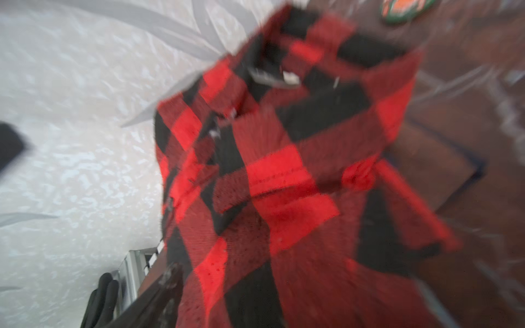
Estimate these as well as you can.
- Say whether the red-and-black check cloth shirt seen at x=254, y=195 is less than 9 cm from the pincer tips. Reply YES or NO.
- YES
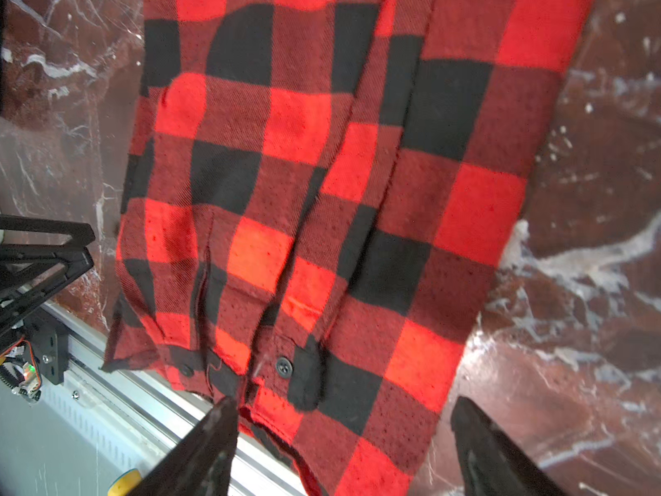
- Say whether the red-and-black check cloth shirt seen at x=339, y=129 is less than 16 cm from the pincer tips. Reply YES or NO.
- YES
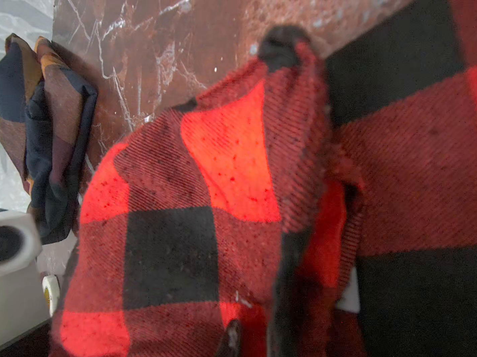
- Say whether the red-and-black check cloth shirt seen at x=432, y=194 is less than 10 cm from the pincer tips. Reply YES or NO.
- YES
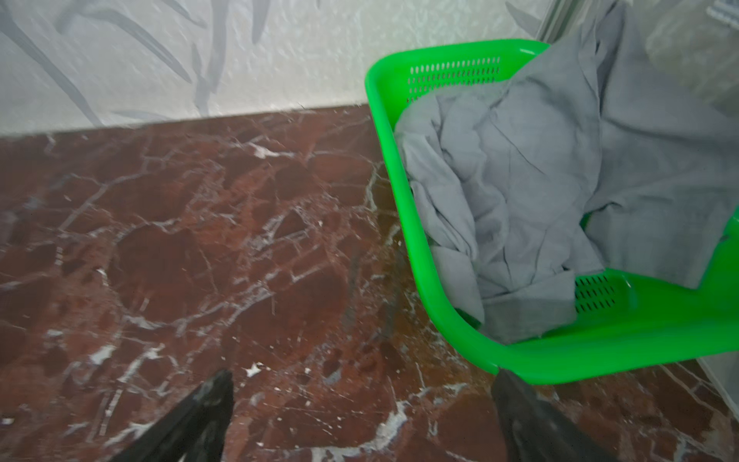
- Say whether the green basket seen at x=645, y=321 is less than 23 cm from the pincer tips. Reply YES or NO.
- NO
